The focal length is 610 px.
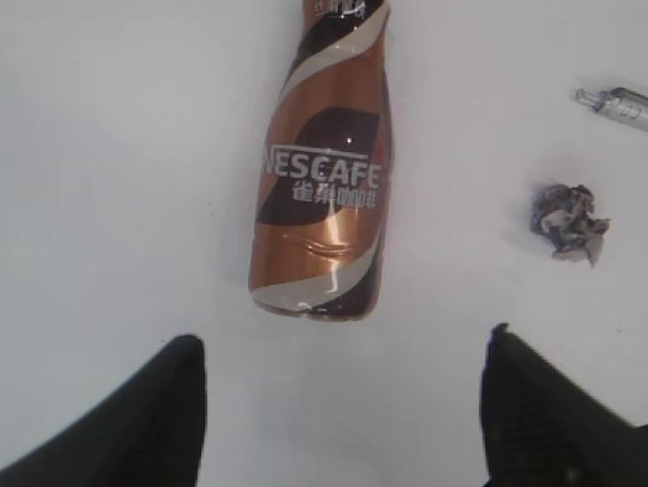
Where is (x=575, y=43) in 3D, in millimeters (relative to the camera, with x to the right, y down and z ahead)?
(126, -100, 300)

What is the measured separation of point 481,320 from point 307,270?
115 millimetres

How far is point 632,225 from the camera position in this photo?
31.4 centimetres

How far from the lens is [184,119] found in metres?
0.287

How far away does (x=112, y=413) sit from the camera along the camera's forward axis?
0.090 metres

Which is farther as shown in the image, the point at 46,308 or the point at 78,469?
the point at 46,308

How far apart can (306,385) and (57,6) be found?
213 mm

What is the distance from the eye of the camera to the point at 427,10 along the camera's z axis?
292 millimetres

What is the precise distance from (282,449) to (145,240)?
12.3 centimetres

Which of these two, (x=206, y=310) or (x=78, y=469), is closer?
(x=78, y=469)

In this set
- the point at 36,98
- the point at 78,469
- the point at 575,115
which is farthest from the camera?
the point at 575,115

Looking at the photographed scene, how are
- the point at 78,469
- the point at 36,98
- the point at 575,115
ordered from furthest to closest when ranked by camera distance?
the point at 575,115, the point at 36,98, the point at 78,469

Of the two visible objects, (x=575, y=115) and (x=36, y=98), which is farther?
(x=575, y=115)

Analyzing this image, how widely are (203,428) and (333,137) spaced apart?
0.145 meters

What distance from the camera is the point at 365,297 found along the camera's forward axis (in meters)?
0.252

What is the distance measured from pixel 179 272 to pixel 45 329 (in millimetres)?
67

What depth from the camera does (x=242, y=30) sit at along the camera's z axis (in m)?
0.285

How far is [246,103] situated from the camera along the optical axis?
0.947 feet

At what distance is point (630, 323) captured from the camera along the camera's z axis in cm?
32.0

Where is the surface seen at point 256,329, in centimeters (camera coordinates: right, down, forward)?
(-3.3, 4.2, 30.1)

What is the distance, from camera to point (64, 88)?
0.920 feet

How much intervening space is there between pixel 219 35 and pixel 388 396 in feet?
0.640

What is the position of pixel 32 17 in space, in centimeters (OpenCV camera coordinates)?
(-13.2, -10.2, 27.6)
